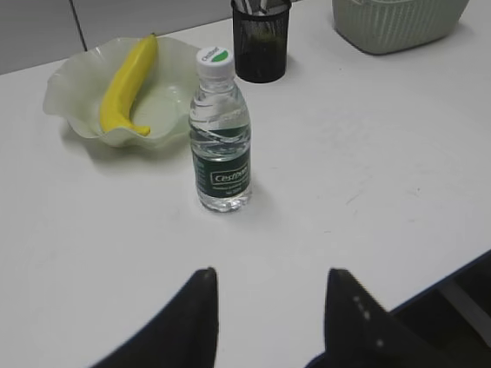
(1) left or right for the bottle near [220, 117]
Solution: left
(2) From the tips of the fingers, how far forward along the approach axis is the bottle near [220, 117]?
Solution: 26.3 cm
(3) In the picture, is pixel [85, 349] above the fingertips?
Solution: no
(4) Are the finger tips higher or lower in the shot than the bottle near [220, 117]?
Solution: lower
